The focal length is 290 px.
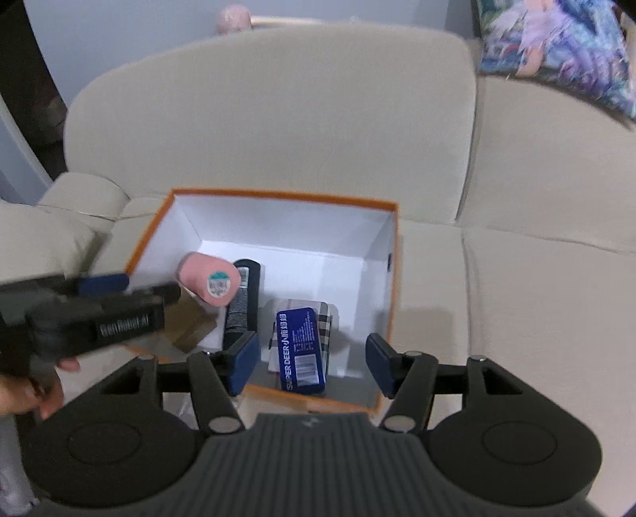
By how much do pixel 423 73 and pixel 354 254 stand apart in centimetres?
28.8

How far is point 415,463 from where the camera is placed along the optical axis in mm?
43

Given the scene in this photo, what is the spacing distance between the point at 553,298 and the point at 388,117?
1.235 feet

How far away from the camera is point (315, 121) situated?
42.2 cm

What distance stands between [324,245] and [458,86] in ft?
1.02

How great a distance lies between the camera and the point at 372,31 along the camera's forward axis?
34.5 cm

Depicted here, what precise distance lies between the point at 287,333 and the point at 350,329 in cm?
8.8

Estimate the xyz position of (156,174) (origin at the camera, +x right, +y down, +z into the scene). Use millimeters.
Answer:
(-327, -190, 533)

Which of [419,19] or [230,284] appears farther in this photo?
[419,19]

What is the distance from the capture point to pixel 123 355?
361 millimetres

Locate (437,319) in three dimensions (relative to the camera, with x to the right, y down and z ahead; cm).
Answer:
(16.0, 6.8, 36.7)

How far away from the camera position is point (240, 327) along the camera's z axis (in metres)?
0.34

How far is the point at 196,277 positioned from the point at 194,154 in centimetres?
28.2

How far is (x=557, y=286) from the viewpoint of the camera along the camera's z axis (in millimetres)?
364

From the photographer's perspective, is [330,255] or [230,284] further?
[330,255]

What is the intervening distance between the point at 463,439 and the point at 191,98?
0.57m

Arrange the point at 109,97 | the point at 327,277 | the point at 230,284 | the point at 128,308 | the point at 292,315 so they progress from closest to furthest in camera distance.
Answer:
the point at 128,308 → the point at 292,315 → the point at 230,284 → the point at 327,277 → the point at 109,97

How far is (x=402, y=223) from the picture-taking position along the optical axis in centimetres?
47.9

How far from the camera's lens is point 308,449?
4.8cm

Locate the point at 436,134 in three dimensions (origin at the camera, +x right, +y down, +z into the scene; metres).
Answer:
(0.180, -0.197, 0.390)

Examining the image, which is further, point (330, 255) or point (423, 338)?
point (330, 255)

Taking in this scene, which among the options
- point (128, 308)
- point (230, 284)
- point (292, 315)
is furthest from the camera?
point (230, 284)

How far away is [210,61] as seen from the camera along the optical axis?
0.40m
